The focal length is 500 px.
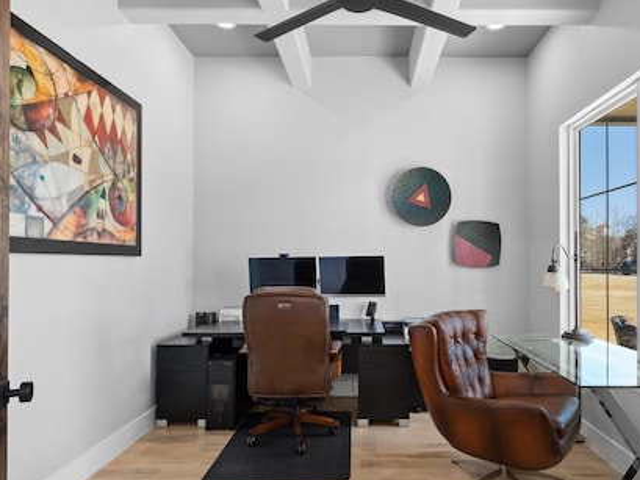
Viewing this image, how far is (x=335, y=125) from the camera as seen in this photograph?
4.44m

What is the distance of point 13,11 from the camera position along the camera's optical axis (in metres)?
2.39

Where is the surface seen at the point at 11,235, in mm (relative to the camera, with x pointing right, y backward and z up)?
(-1356, -2320, 15)

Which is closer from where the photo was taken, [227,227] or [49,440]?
[49,440]

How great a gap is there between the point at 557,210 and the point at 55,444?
3.56 m

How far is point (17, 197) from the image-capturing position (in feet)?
7.88

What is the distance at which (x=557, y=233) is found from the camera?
3.72m

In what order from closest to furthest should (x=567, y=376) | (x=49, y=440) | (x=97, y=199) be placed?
(x=567, y=376) → (x=49, y=440) → (x=97, y=199)

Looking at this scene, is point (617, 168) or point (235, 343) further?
point (235, 343)

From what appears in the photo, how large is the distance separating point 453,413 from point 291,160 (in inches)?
106

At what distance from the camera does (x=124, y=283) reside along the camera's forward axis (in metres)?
3.29

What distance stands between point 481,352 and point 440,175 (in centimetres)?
184

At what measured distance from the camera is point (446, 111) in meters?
4.38

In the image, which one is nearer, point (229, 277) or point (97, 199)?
point (97, 199)

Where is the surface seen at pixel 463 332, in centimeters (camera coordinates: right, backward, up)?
(85, -288, -54)

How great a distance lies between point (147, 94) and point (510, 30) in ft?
8.99

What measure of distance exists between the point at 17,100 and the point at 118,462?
6.82 ft

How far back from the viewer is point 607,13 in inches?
118

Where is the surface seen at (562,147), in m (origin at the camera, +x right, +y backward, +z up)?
(1.82, -3.71, 0.69)

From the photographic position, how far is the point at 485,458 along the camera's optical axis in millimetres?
2386

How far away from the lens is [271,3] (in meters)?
3.11

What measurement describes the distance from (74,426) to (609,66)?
12.0 feet

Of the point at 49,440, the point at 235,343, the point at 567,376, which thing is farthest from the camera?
the point at 235,343
